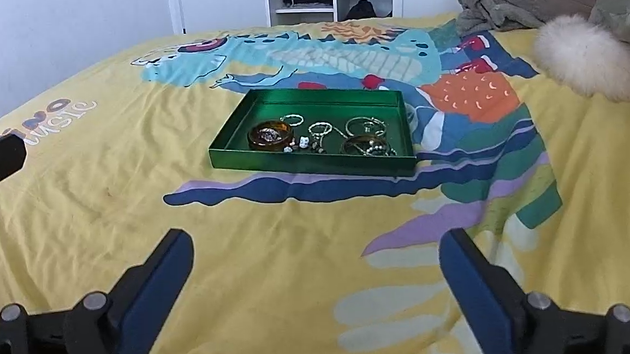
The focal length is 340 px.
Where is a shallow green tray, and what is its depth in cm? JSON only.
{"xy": [335, 107], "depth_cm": 64.7}
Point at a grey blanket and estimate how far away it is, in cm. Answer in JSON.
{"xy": [492, 6], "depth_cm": 82.0}
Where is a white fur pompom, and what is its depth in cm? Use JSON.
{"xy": [577, 53], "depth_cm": 42.2}
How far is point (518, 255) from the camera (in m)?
0.29
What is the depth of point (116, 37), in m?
2.05
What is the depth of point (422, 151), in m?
0.49
